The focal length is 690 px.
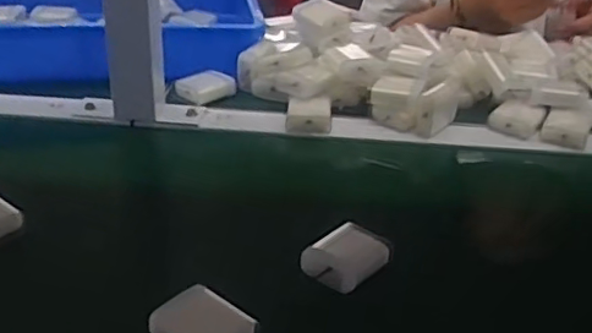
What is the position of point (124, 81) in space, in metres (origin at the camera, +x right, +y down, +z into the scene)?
(-0.153, -0.076, 0.620)

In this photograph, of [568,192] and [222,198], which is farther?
[568,192]

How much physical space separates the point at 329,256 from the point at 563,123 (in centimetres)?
31.9

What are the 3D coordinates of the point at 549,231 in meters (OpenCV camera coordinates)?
(0.409, 0.105, 1.092)

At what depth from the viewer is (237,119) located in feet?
2.165

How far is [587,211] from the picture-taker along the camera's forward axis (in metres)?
1.067

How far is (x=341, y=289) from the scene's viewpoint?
1.463ft

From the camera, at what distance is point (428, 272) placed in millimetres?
1170

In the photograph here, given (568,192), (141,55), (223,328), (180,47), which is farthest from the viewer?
(568,192)

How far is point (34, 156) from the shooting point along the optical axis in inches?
25.01

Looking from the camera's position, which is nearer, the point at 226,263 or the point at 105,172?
the point at 105,172

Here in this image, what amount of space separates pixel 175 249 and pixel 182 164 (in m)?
0.092

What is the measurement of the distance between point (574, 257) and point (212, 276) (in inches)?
25.96

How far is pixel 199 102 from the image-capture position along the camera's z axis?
681mm

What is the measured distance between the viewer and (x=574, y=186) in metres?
1.064

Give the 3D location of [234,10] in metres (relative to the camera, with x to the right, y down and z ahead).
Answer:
(-0.082, -0.206, 0.913)

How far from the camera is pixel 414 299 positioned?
116.8 centimetres

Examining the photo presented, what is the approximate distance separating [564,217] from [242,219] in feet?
1.935

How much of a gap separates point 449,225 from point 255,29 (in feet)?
1.927

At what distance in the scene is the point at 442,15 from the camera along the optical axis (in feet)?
3.169

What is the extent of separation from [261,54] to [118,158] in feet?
0.572

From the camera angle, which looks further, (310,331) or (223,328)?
(310,331)

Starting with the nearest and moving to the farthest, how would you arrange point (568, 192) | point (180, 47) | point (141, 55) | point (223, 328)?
point (223, 328) → point (141, 55) → point (180, 47) → point (568, 192)
